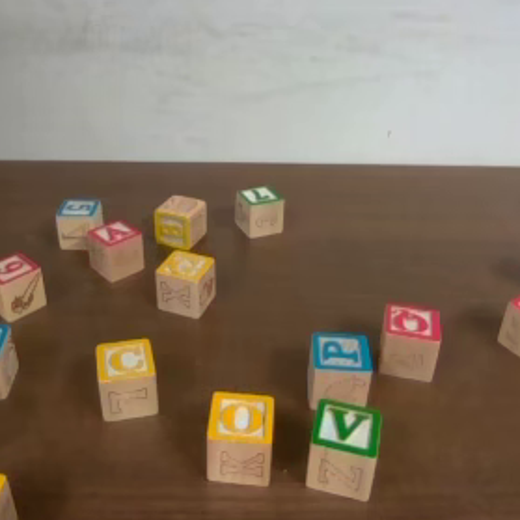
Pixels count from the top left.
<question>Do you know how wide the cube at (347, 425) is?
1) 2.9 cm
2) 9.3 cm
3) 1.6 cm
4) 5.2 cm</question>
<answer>1)</answer>
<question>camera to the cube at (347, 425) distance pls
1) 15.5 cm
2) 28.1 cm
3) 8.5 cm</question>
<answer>2)</answer>
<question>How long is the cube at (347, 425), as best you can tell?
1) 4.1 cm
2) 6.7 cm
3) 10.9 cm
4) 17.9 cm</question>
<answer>1)</answer>
